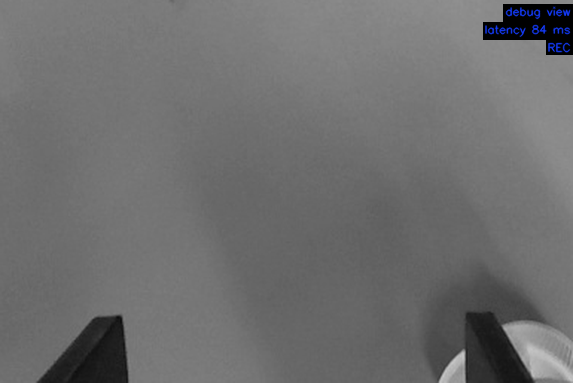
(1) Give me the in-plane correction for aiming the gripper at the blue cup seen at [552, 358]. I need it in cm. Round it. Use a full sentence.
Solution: The horizontal and vertical correction to target the blue cup seen at [552, 358] is 15 centimeters to the right and 12 centimeters down.
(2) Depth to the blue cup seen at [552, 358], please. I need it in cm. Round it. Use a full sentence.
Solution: Judging by eye, the blue cup seen at [552, 358] is 36 centimeters from the camera.
